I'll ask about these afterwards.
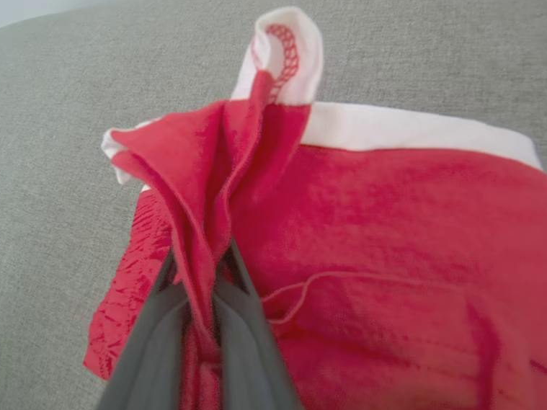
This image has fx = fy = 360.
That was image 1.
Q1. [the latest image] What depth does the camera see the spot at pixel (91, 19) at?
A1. ~30.4 cm

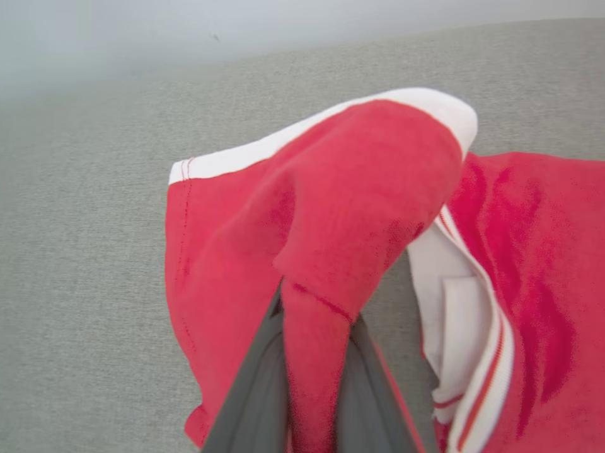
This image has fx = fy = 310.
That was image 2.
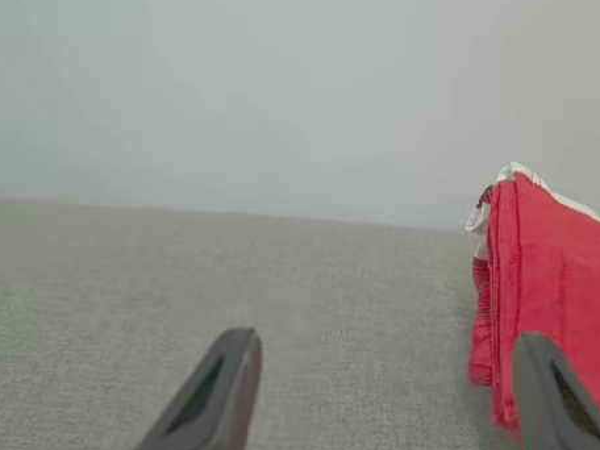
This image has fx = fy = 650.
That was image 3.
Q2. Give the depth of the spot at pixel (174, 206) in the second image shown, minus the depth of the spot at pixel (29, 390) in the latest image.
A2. -8.8 cm

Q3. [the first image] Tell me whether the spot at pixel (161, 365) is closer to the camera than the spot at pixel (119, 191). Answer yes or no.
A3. yes

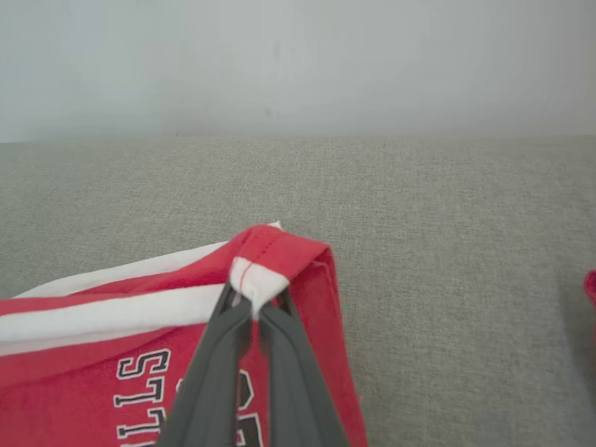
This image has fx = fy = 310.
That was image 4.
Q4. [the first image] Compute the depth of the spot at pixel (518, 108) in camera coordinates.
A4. ~16.4 cm

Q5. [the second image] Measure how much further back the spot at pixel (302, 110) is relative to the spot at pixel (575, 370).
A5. ~11.4 cm

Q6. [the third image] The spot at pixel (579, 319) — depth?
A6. ~24.7 cm

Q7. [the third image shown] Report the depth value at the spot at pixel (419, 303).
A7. ~34.6 cm

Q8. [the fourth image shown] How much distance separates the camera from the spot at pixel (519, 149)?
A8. ~24.6 cm

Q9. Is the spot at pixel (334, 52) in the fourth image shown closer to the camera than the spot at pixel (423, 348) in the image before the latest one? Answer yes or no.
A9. no

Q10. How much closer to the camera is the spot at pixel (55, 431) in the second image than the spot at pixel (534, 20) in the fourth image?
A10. 11.4 cm

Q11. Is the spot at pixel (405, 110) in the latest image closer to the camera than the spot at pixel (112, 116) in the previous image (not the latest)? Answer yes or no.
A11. yes

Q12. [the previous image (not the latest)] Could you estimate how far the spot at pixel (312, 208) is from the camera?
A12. ~67.5 cm

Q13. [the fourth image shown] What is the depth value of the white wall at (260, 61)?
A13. ~39.9 cm

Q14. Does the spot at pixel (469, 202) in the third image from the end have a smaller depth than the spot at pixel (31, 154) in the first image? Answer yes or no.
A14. yes

